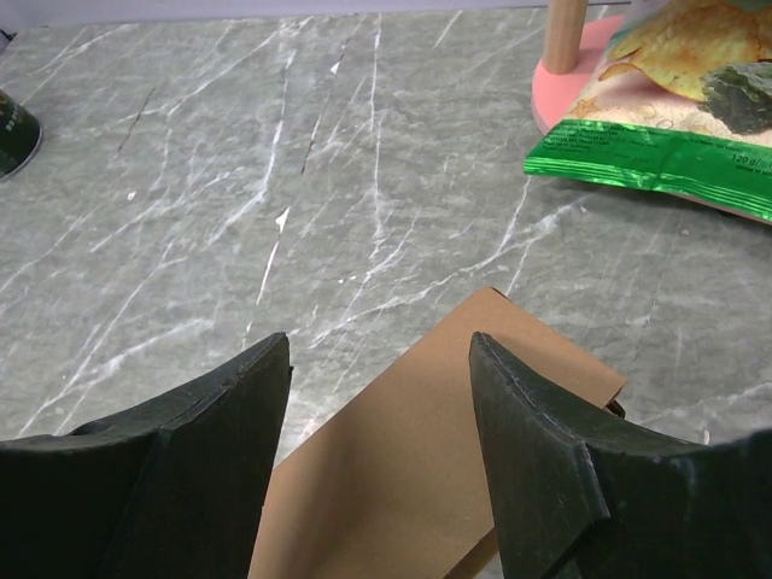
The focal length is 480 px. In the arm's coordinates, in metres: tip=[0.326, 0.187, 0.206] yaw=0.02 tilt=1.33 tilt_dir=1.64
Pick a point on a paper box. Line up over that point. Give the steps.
Paper box: pixel (379, 497)
Spot straight below the gripper: (448, 439)
Gap right in the image ~ -0.003 m
Gap up in the image ~ -0.043 m
Image right, in the arm's axes = (cos(yaw), sin(yaw)) = (cos(0.02), sin(0.02)) = (1.000, 0.020)
Image up, in the arm's axes = (-sin(yaw), cos(yaw)) = (-0.020, 1.000)
Move = gap right * image right + gap up * image up = -0.003 * (1.000, 0.020) + (-0.043) * (-0.020, 1.000) = (-0.002, -0.043) m
Goal = tip + move = (0.326, 0.187) + (-0.002, -0.043) = (0.324, 0.144) m
Length of the move = sqrt((-0.002)**2 + (-0.043)**2) = 0.043 m
Already lined up (within 0.02 m)? 0.043 >= 0.02, so no
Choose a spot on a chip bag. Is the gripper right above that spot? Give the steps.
Chip bag: pixel (671, 115)
Spot straight below the gripper: (448, 439)
Gap right in the image ~ 0.160 m
Gap up in the image ~ 0.180 m
Image right, in the arm's axes = (cos(yaw), sin(yaw)) = (cos(0.02), sin(0.02)) = (1.000, 0.020)
Image up, in the arm's axes = (-sin(yaw), cos(yaw)) = (-0.020, 1.000)
Move = gap right * image right + gap up * image up = 0.160 * (1.000, 0.020) + 0.180 * (-0.020, 1.000) = (0.156, 0.183) m
Goal = tip + move = (0.326, 0.187) + (0.156, 0.183) = (0.482, 0.370) m
Length of the move = sqrt(0.156**2 + 0.183**2) = 0.240 m
Lined up (within 0.02 m)? 0.240 >= 0.02, so no
